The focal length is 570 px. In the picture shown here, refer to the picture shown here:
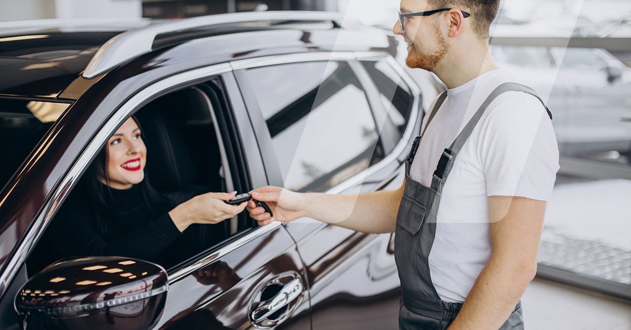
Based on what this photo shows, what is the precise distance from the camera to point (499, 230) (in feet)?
3.96

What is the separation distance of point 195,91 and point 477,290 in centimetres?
98

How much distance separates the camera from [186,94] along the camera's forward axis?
5.88 ft

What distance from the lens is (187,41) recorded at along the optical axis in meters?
1.47

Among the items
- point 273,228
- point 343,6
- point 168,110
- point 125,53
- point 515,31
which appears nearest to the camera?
point 125,53

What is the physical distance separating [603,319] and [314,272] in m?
2.80

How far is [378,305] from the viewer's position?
1.75 meters

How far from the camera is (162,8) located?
9.05 m

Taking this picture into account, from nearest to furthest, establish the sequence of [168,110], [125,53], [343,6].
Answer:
[125,53] < [168,110] < [343,6]

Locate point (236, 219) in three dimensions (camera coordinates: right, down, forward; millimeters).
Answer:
(-226, 156, 1643)

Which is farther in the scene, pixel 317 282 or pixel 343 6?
pixel 343 6

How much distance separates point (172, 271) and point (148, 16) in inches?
351

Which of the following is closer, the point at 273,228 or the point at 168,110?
the point at 273,228

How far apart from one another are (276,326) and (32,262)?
2.17 feet

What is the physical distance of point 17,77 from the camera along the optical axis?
4.52 ft

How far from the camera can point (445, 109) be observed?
4.67 ft

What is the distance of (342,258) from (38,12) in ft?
15.7

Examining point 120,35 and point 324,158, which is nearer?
point 120,35

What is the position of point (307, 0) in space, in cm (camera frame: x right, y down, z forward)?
(-8, -155, 541)

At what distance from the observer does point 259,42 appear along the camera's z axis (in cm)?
167

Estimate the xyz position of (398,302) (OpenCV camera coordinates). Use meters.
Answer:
(0.27, 0.45, 1.88)

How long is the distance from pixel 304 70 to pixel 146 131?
55 centimetres

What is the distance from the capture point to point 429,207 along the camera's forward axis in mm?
1332
